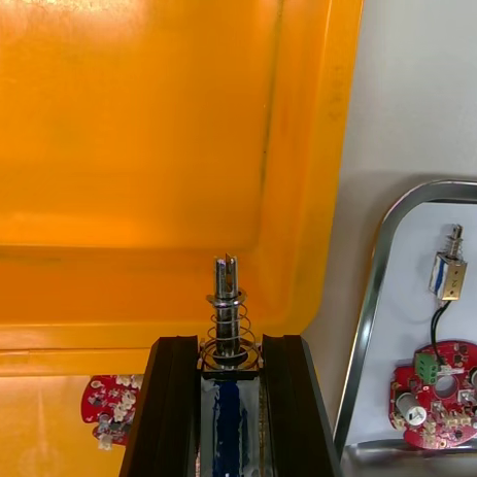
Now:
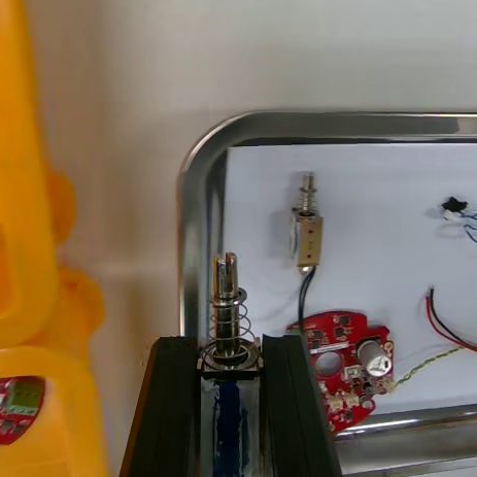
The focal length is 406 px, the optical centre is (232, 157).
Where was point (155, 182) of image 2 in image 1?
[338, 224]
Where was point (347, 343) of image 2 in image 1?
[463, 369]
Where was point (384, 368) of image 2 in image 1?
out of view
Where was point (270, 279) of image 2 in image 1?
[410, 309]
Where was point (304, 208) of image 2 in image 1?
[450, 253]
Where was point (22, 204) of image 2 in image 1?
[312, 241]
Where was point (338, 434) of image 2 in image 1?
[443, 451]
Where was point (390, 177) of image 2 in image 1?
out of view
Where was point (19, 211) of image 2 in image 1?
[309, 246]
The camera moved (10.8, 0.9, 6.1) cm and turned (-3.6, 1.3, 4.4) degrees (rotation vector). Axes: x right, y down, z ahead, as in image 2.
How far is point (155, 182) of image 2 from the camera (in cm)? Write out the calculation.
Same point in image 1: (338, 224)
Lens distortion: small
Without the rotation = (338, 224) rotated by (3.6, -1.3, -4.4) degrees = (331, 190)
Parallax in x = 331 - 155 = 176 px
Pixels from centre = 331 - 232 = 99 px
Depth = (focal length × move right - pixels from centre × move ahead) / parallax = (406 × 10.8 - 99 × 6.1) / 176 = (4384.8 - 603.9) / 176 = 3780.9 / 176 = 21.5 cm
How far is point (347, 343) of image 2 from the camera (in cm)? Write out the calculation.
Same point in image 1: (463, 369)
Lens distortion: small
Without the rotation = (463, 369) rotated by (3.6, -1.3, -4.4) degrees = (459, 318)
Parallax in x = 459 - 347 = 112 px
Pixels from centre = 459 - 232 = 227 px
Depth = (focal length × move right - pixels from centre × move ahead) / parallax = (406 × 10.8 - 227 × 6.1) / 112 = (4384.8 - 1384.7) / 112 = 3000.1 / 112 = 26.8 cm
